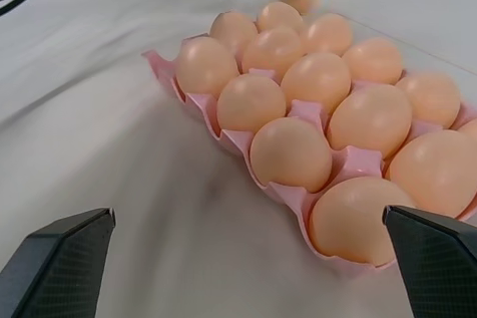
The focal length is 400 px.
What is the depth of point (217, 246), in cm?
20.6
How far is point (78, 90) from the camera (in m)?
0.32
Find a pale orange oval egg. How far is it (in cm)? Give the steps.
Pixel: (347, 229)
Endpoints: (344, 258), (374, 178)
Span in pixels = sqrt((374 - 344)^2 + (258 - 178)^2) = 85 px
True span: about 3.6 cm
Distance from the camera = focal length * true span / span in pixels = 400 * 3.6 / 85 = 16.9 cm
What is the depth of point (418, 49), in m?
0.35
